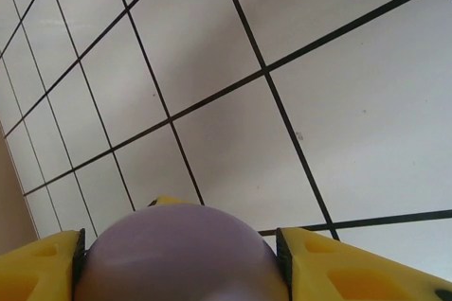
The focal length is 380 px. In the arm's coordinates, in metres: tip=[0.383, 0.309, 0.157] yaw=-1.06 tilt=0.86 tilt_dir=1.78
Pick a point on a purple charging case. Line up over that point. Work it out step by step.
Purple charging case: at (183, 275)
Where the gripper would land: (181, 251)
Gap right in the image ≈ 0.011 m
Gap up in the image ≈ 0.004 m
Image right, in the arm's axes = (cos(yaw), sin(yaw)) = (cos(-1.06), sin(-1.06)) = (0.489, -0.872)
Image up, in the arm's axes = (-sin(yaw), cos(yaw)) = (0.872, 0.489)
Move = gap right × image right + gap up × image up = 0.011 × (0.489, -0.872) + 0.004 × (0.872, 0.489) = (0.009, -0.008) m
Goal = tip + move = (0.383, 0.309) + (0.009, -0.008) = (0.392, 0.301) m
Distance to move = √(0.009² + (-0.008)²) = 0.012 m
Lined up to begin with (within 0.02 m)? 0.012 < 0.02, so yes
